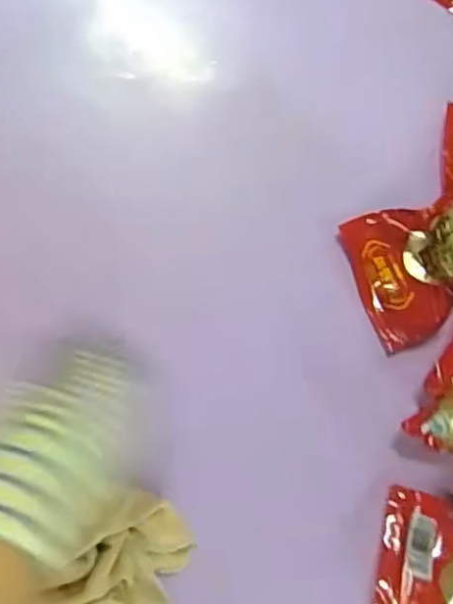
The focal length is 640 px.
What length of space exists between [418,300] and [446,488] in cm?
13.2

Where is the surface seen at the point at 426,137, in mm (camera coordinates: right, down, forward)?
(152, -127, 487)

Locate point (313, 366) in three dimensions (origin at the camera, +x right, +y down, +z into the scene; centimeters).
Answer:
(6.7, 4.7, 52.9)

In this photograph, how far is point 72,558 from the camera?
17.19 inches

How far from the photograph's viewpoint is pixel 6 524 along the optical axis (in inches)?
17.42

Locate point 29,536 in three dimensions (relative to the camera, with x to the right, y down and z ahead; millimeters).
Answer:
(-129, 148, 438)

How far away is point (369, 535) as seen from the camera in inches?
19.76

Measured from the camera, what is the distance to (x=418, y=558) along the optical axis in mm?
468

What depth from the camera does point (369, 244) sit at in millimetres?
489

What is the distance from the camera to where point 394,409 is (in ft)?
1.682

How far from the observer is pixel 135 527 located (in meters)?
0.455

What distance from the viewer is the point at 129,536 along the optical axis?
46.0 cm

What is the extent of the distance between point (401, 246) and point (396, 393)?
11.1 centimetres

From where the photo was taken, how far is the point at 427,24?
0.488 metres
